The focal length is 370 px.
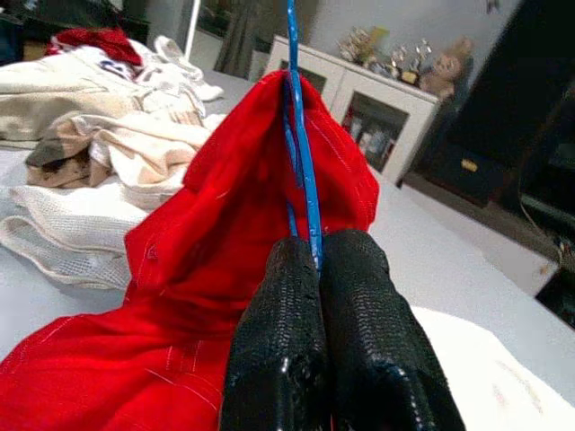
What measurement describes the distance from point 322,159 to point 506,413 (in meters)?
0.28

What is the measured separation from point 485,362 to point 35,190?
1.513ft

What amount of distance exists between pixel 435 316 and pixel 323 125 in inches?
12.93

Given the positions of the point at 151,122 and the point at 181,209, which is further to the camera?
the point at 151,122

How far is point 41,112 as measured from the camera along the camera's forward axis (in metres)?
0.44

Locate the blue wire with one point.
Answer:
[300,136]

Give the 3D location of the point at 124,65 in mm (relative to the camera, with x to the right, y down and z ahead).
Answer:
(-334, -301, 749)

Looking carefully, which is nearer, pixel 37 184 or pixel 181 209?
pixel 181 209

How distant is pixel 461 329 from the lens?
385 mm

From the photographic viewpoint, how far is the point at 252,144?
16.7cm

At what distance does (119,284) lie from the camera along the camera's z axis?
0.954 ft

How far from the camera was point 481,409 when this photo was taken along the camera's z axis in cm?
29.0

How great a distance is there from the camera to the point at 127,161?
37.4 centimetres

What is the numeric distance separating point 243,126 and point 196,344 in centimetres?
12.7

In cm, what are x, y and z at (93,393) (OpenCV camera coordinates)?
(-9.5, 9.1, 17.9)

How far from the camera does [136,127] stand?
1.311ft

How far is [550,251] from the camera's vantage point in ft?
3.58
